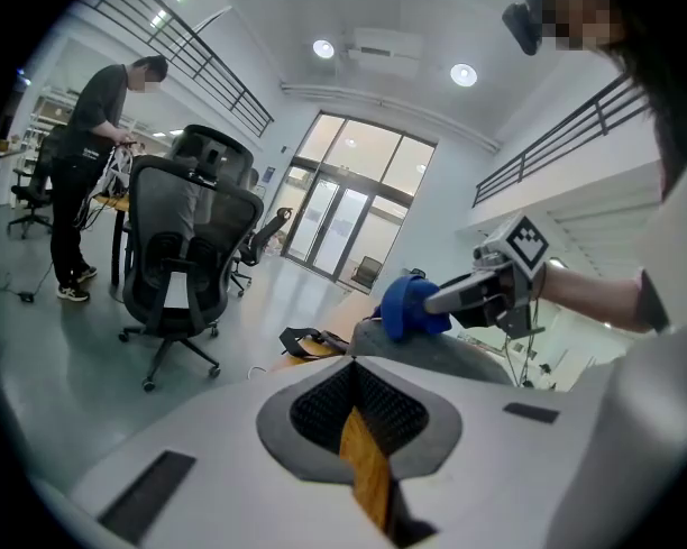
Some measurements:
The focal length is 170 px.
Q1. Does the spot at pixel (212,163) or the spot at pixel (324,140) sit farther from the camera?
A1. The spot at pixel (324,140).

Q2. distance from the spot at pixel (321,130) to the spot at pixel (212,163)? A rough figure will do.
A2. Around 5.4 m.

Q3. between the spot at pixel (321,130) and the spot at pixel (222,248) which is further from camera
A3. The spot at pixel (321,130).

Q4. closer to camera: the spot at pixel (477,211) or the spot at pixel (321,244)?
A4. The spot at pixel (477,211).

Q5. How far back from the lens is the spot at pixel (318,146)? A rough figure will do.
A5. Around 4.2 m.

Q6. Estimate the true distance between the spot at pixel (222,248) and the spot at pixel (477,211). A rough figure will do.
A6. Around 3.9 m.

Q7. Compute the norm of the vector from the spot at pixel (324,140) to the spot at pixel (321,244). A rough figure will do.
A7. Around 3.1 m.

